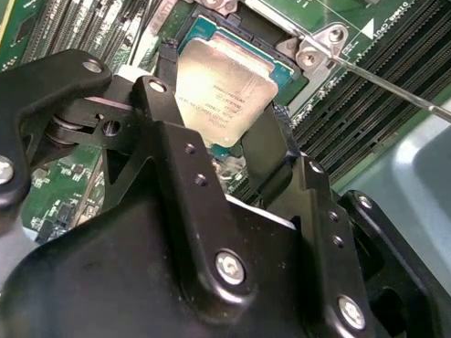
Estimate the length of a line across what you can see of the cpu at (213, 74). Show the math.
Actual span: about 4.4 cm
Opposite edges: (181, 45), (259, 114)
Span in pixels = sqrt((259 - 181)^2 + (114 - 45)^2) = 104 px
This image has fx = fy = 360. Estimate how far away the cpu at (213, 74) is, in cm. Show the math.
Distance = focal length * actual span / span in pixels = 360 * 4.4 / 104 = 15.2 cm
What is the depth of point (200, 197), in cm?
7.3
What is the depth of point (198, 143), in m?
0.09
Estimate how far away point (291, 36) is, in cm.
14.4
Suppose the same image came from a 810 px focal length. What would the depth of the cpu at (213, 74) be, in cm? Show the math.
Distance = focal length * actual span / span in pixels = 810 * 4.4 / 104 = 34.3 cm
